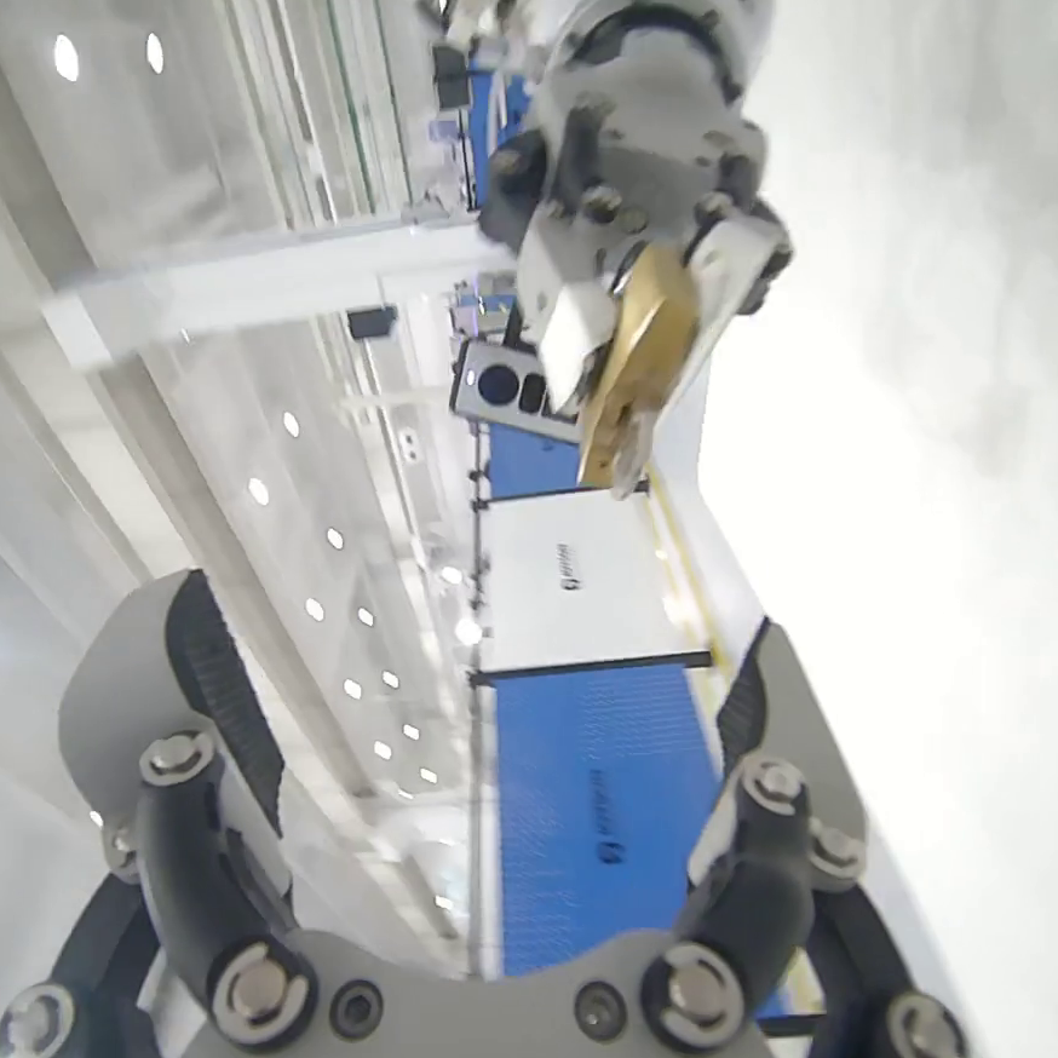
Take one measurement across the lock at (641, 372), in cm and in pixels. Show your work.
Real size ≈ 1.6 cm
Edge pixels: (605, 359), (677, 385)
Apparent size = √((677 - 605)² + (385 - 359)²) = 77 px
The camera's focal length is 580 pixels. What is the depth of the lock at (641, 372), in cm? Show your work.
Distance from the camera = focal length · real size / apparent size = 580 · 1.6 / 77 = 12.1 cm
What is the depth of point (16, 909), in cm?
316.0
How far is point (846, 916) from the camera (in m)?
0.076
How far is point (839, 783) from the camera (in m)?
0.096
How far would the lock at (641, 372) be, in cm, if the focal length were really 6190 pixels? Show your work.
Distance from the camera = focal length · real size / apparent size = 6190 · 1.6 / 77 = 128.6 cm
